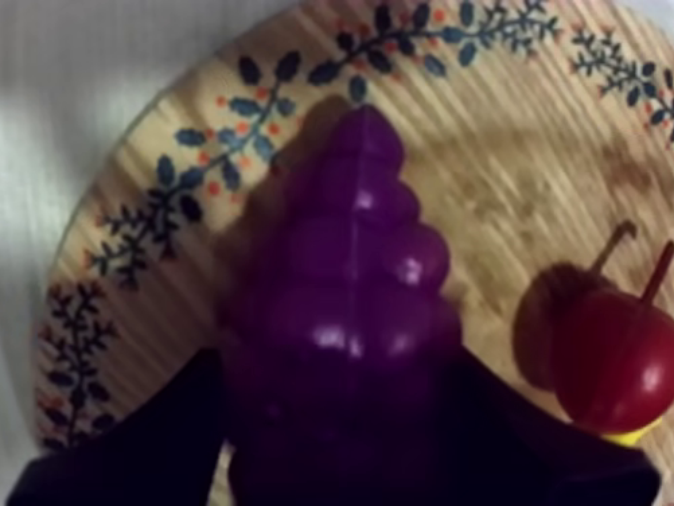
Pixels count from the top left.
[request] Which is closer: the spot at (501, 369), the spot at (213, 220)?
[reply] The spot at (213, 220)
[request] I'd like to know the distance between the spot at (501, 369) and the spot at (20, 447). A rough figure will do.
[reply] Around 175 millimeters
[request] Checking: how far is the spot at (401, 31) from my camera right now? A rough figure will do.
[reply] Around 137 millimeters
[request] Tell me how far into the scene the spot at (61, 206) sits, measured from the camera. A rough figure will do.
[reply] Around 139 millimeters
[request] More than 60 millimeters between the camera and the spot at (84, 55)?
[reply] Yes
